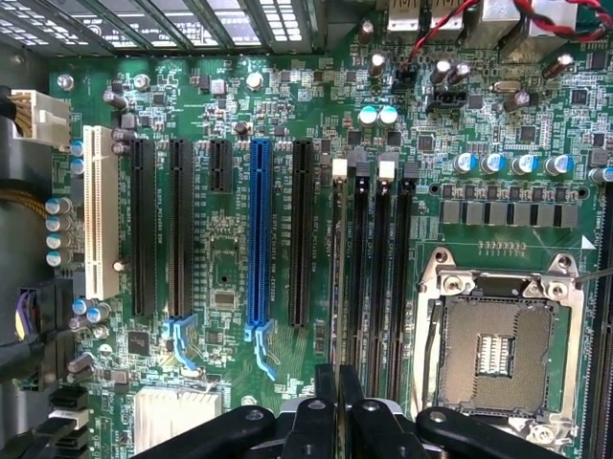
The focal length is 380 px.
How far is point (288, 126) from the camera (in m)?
0.186
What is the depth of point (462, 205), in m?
0.178
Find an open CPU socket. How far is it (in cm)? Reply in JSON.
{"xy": [498, 345], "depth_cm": 18.2}
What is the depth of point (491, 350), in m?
0.183
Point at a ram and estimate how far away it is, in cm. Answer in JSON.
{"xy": [337, 277], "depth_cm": 18.7}
